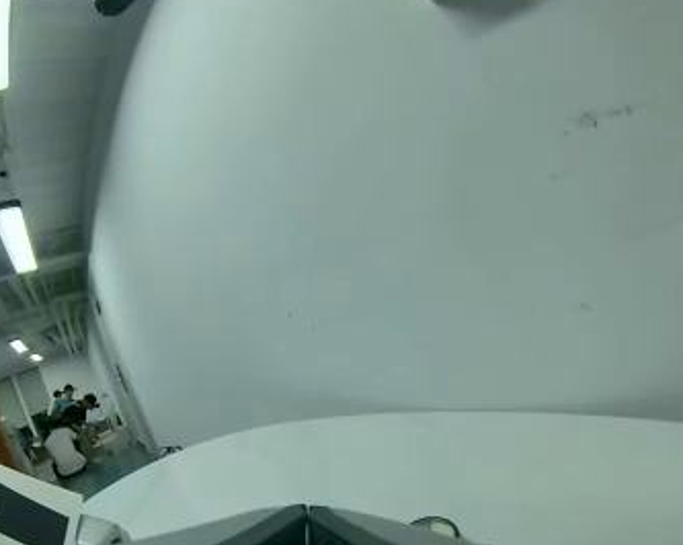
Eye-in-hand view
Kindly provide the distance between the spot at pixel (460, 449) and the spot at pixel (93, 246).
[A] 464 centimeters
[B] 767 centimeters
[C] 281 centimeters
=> C
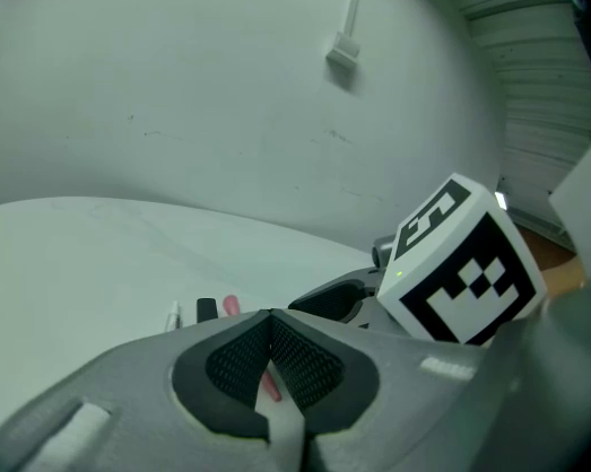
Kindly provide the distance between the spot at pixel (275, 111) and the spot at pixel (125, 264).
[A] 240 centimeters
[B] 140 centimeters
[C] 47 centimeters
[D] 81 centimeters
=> C
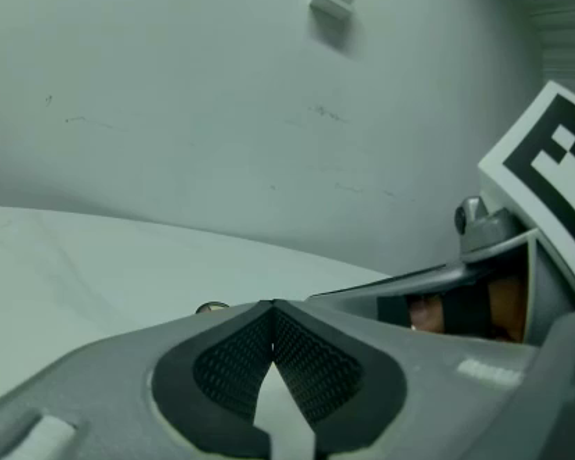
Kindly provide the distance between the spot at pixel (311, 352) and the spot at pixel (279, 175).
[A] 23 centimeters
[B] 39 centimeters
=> B
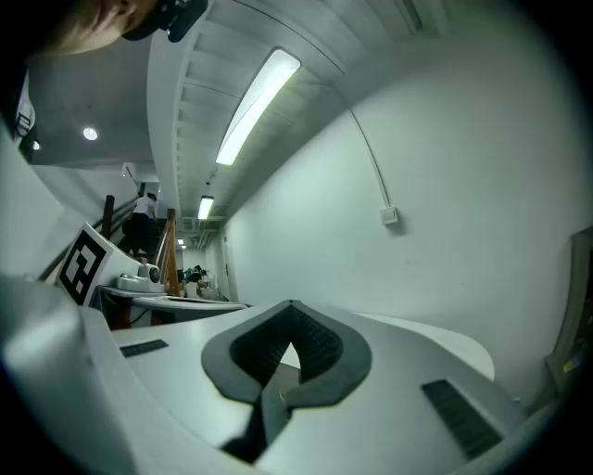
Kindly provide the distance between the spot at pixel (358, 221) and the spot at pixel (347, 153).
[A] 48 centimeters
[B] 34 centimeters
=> A
